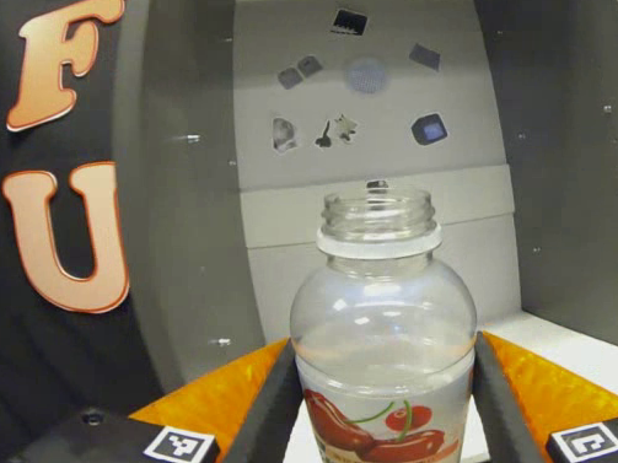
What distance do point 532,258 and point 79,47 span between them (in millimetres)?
943

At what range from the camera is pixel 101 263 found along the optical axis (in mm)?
676

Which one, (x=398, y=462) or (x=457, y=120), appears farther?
(x=457, y=120)

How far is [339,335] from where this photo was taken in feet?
0.371

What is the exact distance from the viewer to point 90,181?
664mm

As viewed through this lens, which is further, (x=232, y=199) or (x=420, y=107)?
(x=420, y=107)

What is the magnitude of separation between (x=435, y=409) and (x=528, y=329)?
415mm

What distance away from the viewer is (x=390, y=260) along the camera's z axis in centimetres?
11.2

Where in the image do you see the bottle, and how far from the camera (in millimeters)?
[385,355], 108 millimeters

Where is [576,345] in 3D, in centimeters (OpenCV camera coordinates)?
(28.0, 16.0, 35.1)

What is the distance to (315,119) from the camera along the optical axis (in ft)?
1.585

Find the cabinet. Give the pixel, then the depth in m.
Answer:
(188, 85), 0.272 m

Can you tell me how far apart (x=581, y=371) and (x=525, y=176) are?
0.936 ft

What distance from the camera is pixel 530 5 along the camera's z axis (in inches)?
13.17

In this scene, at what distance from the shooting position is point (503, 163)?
482mm

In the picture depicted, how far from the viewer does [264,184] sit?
1.584 feet

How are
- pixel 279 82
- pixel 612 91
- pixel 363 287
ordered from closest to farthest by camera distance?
pixel 363 287 < pixel 612 91 < pixel 279 82

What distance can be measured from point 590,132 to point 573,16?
0.452 ft

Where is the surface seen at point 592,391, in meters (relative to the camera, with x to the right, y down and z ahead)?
(0.075, 0.057, 0.083)
